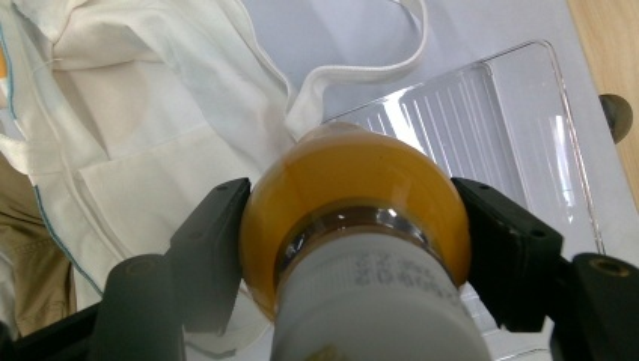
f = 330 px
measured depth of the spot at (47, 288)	16.8 inches
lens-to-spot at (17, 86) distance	8.8 inches
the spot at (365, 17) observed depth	10.9 inches
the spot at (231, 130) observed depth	9.5 inches
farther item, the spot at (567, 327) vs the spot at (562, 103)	the spot at (562, 103)
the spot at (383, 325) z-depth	1.9 inches
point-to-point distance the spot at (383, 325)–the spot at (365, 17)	11.0 inches
